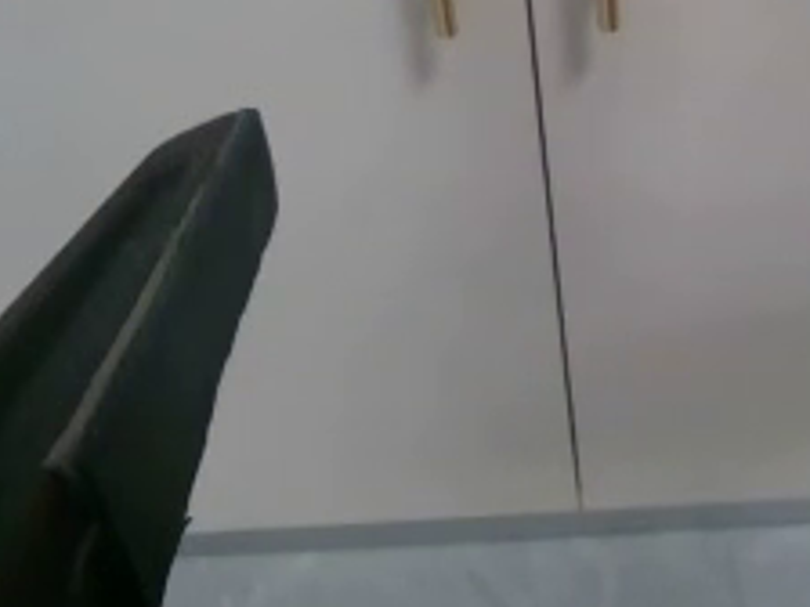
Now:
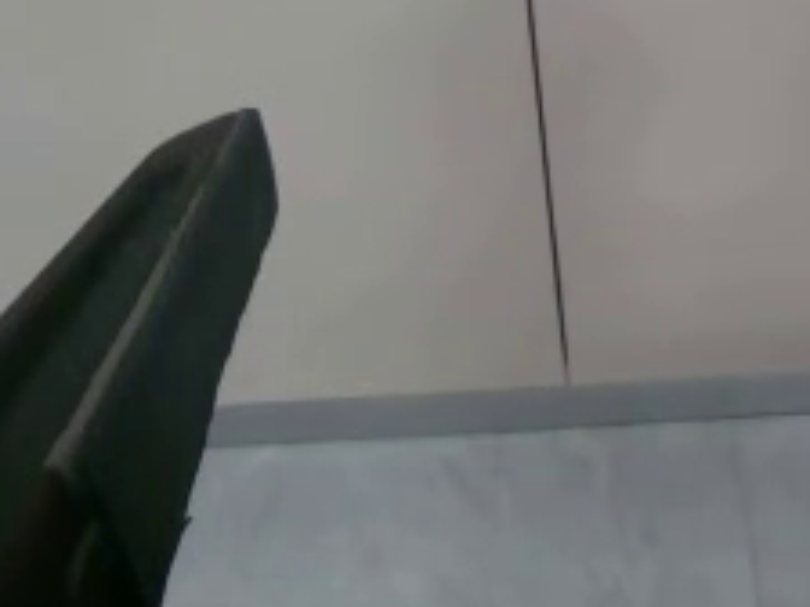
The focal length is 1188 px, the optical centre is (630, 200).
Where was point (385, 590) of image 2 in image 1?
out of view
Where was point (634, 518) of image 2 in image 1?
out of view
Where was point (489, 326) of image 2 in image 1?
[511, 465]
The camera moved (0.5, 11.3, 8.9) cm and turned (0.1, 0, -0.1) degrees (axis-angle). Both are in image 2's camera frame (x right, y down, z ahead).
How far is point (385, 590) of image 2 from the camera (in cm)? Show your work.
Match in image 1: out of view, so can't triangulate
Estimated depth ≈ 82.6 cm
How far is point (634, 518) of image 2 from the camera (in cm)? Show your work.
Match in image 1: out of view, so can't triangulate
Estimated depth ≈ 86.2 cm
